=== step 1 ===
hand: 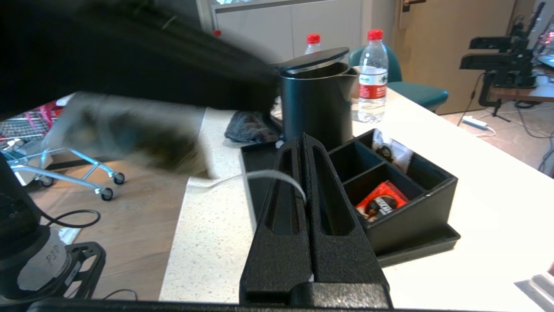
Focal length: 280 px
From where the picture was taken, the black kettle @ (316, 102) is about 0.455 m away.
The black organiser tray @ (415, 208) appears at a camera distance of 0.321 m.
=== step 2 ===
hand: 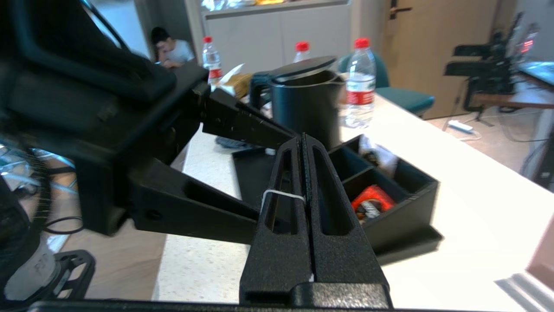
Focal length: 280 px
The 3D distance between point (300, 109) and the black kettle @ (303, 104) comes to 0.010 m.
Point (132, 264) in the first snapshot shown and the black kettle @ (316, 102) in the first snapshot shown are 1.448 m apart.
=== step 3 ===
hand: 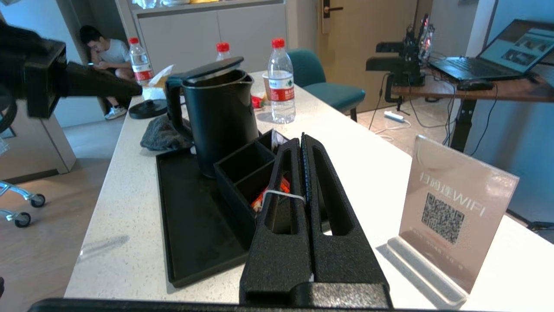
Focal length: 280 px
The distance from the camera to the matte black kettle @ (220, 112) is 0.494 m.
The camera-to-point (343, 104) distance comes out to 1.564 m.
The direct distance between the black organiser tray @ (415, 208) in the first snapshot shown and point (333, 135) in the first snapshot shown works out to 0.204 m.
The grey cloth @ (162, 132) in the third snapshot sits 0.664 m from the camera.
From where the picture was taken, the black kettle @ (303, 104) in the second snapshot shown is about 0.464 m away.
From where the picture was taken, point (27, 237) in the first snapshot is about 0.387 m away.
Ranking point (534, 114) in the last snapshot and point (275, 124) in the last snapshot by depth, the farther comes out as point (534, 114) in the last snapshot.
